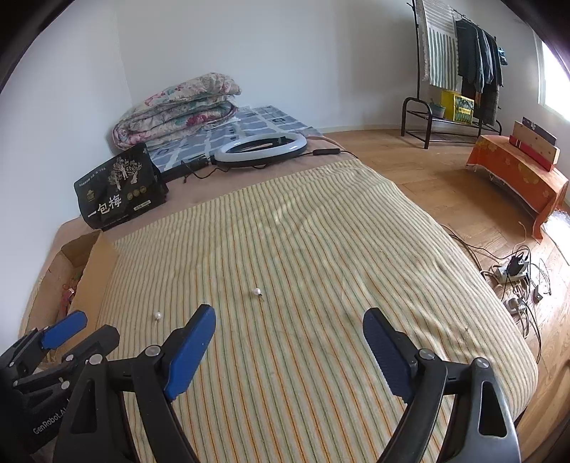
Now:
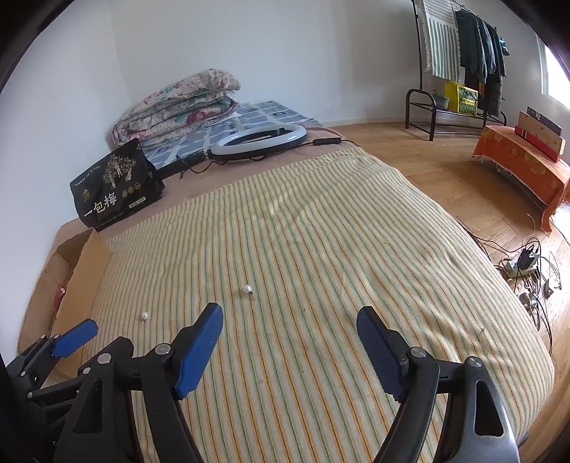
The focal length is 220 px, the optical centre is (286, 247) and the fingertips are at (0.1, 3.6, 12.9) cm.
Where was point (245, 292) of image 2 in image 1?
[254, 294]
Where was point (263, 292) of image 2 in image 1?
[271, 294]
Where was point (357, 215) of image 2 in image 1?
[354, 226]
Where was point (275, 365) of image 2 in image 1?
[284, 358]
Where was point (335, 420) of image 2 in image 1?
[338, 406]
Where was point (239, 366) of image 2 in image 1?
[251, 360]
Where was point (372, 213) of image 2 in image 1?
[368, 224]
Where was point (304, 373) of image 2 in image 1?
[310, 365]
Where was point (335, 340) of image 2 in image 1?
[336, 336]
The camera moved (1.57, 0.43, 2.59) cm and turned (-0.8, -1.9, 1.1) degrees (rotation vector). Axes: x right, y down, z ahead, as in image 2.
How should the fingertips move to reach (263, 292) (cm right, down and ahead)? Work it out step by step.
Same point in image 1: (271, 294)
Lens distortion: small
Corrected for the turn = (271, 294) rotated by (0.8, 1.9, -1.1) degrees = (279, 291)
Parallax in x = 279 − 263 = 16 px
Pixels from centre = 279 − 286 = -7 px
Depth = (focal length × move right − pixels from centre × move ahead) ÷ parallax = (220 × 1.57 − (-7) × 2.59) ÷ 16 = (345.4 − (-18.13)) ÷ 16 = 363.53 ÷ 16 = 22.7 cm
Right of the camera = (x − centre x) × depth ÷ focal length = (263 − 286) × 22.7 ÷ 220 = -2.4 cm
Down from the camera = (y − centre y) × depth ÷ focal length = (292 − 247) × 22.7 ÷ 220 = 4.6 cm
Offset = (right, down, depth) − fingertips = (-2.4, 4.6, 22.7) − (0.1, 3.6, 12.9) = (-2.5, 1.0, 9.8) cm
Between the fingers? no
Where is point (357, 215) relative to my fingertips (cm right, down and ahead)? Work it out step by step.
Same point in image 1: (354, 226)
Lens distortion: small
Corrected for the turn = (354, 226) rotated by (0.8, 1.9, -1.1) degrees = (362, 221)
Parallax in y = 221 − 215 = 6 px, too small to triangulate
Depth ≈ 27.6 cm
Right of the camera ≈ 9.3 cm
Down from the camera ≈ -4.2 cm
Offset = (right, down, depth) − fingertips = (9.3, -4.2, 27.6) − (0.1, 3.6, 12.9) = (9.2, -7.8, 14.7) cm
Between the fingers? no
